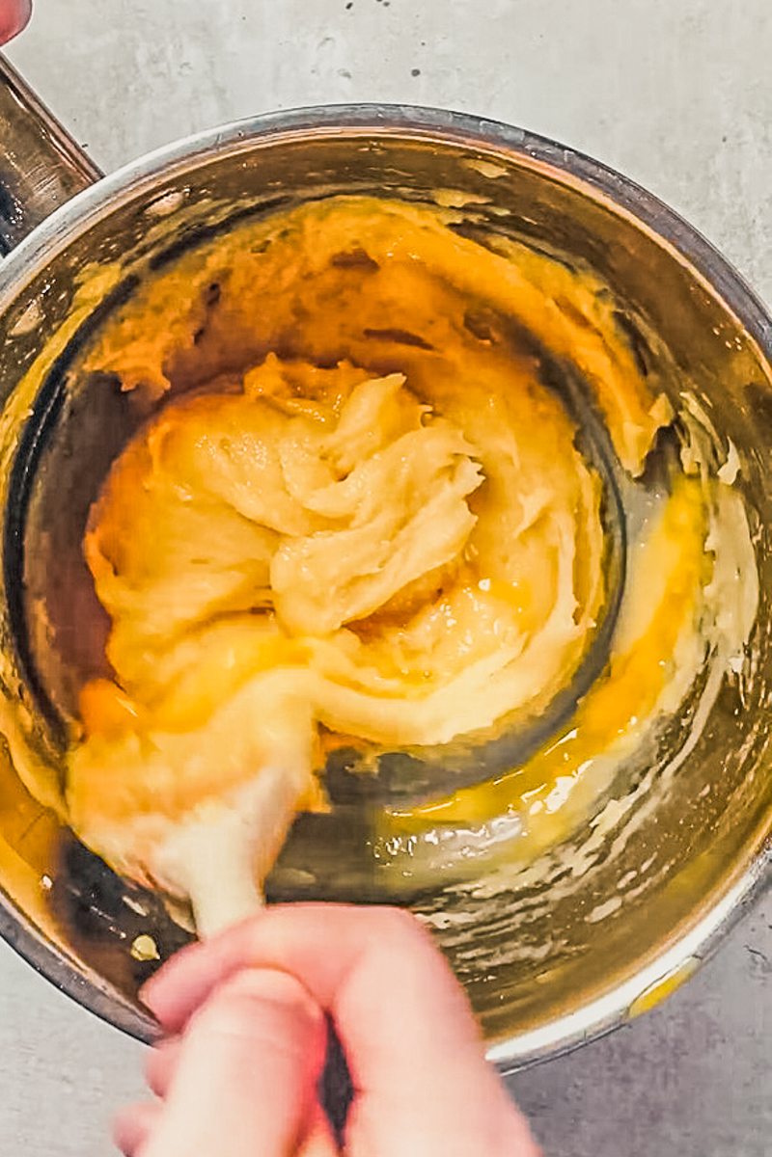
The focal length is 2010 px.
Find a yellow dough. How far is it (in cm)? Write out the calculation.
Location: (341, 510)
Edges: (115, 863), (514, 244)
Size in pixels = √((514 - 115)² + (863 - 244)²) = 736 px
Physical size ≈ 15.0 cm
Depth = focal length × physical size / size in pixels = 2010 × 15.0 / 736 = 41.0 cm
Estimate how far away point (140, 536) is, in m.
0.408
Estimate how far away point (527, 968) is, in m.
0.385
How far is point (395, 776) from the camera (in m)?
0.420
